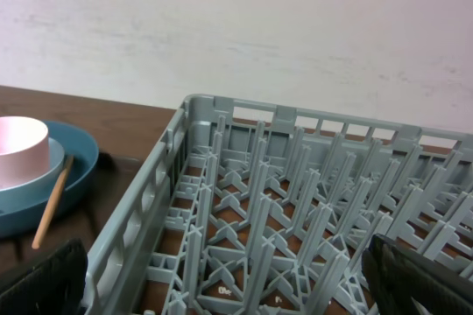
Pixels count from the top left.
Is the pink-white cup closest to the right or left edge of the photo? Left
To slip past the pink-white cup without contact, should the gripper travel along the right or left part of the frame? Right
